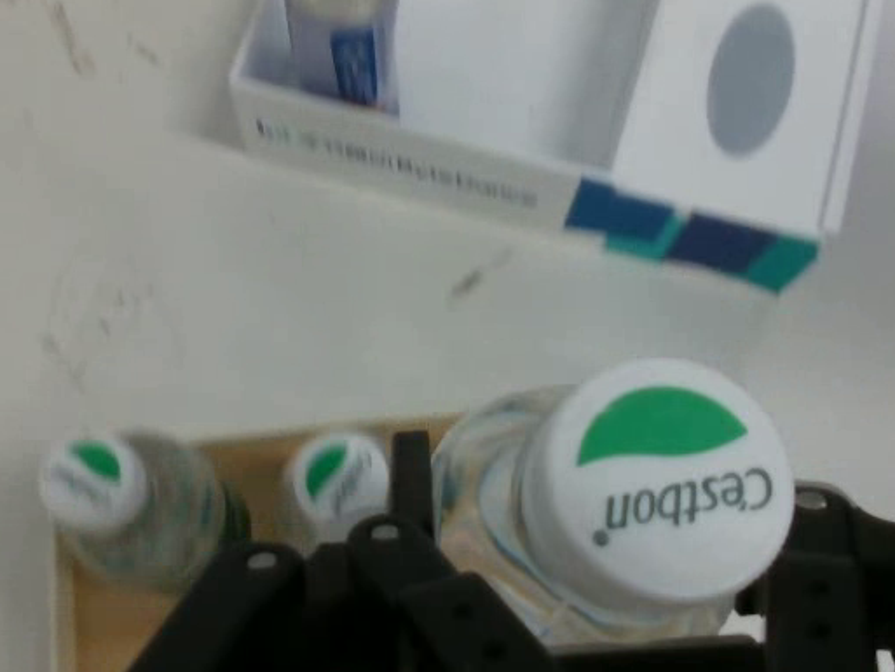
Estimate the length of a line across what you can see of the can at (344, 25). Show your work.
Actual size ≈ 4.6 cm
Opposite edges: (288, 24), (392, 26)
Apparent size = sqrt((392 - 288)^2 + (26 - 24)^2) = 104 px
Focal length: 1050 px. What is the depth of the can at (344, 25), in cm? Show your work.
Depth = focal length * actual size / apparent size = 1050 * 4.6 / 104 = 46.4 cm
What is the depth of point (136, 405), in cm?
55.1
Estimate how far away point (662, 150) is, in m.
0.51
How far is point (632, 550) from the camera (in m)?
0.13
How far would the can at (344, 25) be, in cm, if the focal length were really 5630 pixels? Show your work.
Depth = focal length * actual size / apparent size = 5630 * 4.6 / 104 = 249.0 cm
